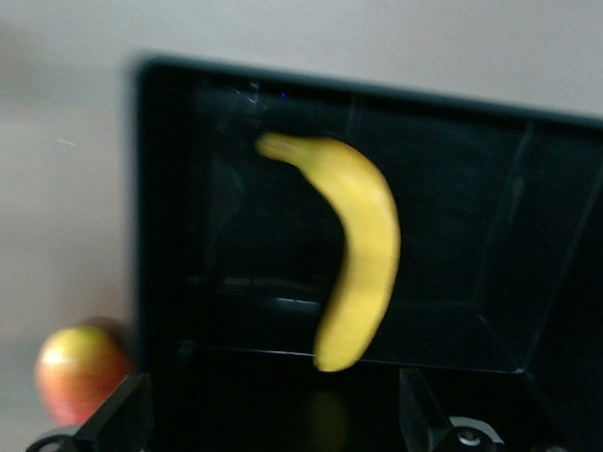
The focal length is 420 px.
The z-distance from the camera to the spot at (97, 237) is 31.7cm.
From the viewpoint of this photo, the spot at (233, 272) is 33.0cm away.
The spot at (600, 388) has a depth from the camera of 29.4cm.
